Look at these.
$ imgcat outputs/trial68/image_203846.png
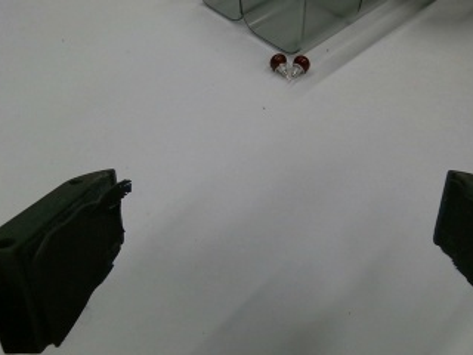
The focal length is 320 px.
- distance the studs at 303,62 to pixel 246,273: 5 inches.
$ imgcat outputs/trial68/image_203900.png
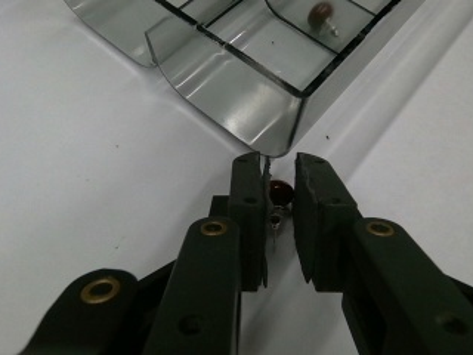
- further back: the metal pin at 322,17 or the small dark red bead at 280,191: The metal pin.
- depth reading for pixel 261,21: 6 inches.
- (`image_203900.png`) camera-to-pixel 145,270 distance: 4 inches.
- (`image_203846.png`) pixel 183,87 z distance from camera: 9 inches.
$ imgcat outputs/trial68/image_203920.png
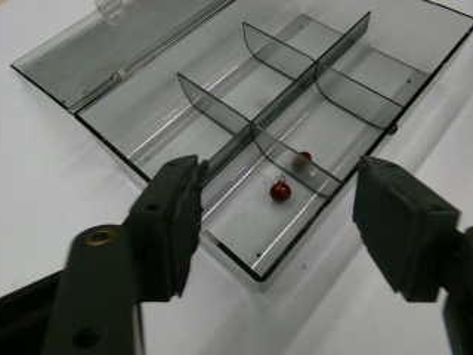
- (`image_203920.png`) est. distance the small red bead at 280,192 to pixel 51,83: 7 inches.
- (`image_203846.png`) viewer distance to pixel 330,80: 8 inches.
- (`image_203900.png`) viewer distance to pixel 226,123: 5 inches.
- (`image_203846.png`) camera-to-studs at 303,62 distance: 8 inches.
